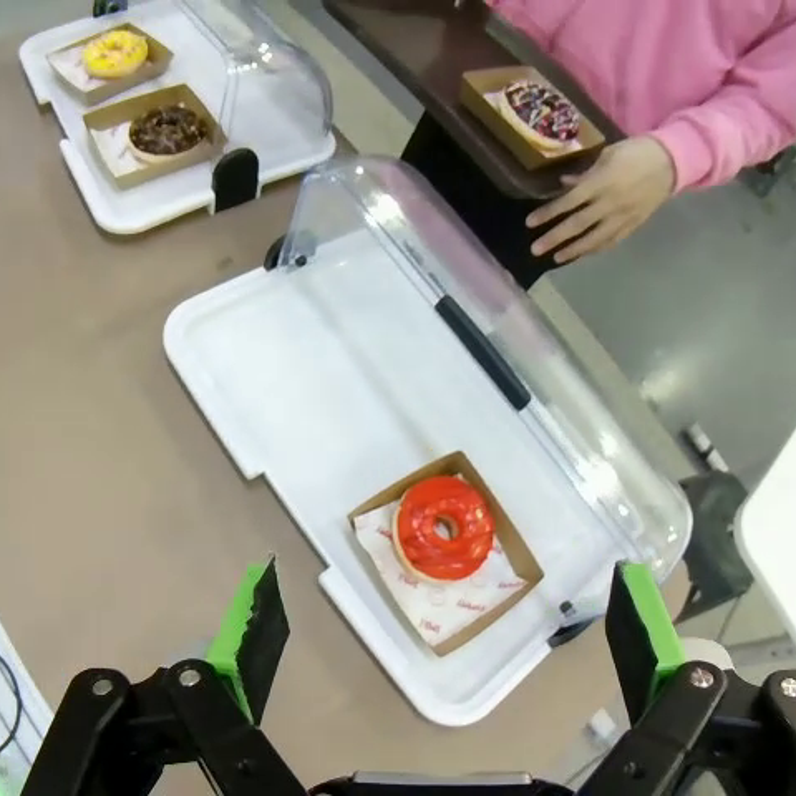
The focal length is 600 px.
Question: What is the direct line distance between the red-glazed donut at (438, 501) and the yellow donut at (113, 53), in centimeters? Format: JSON
Answer: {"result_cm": 70.6}

Question: gripper aperture needed for the red-glazed donut at (438, 501), in centimeters? Format: JSON
Answer: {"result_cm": 8.9}

Question: What distance separates the red-glazed donut at (438, 501) from the camera, in centimeters? Format: JSON
Answer: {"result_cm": 52.0}

